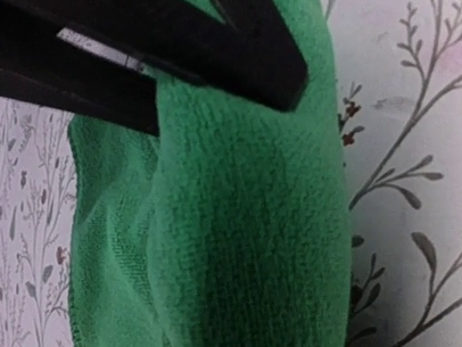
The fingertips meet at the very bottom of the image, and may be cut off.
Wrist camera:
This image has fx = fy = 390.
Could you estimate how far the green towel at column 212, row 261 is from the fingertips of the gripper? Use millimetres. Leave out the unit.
49

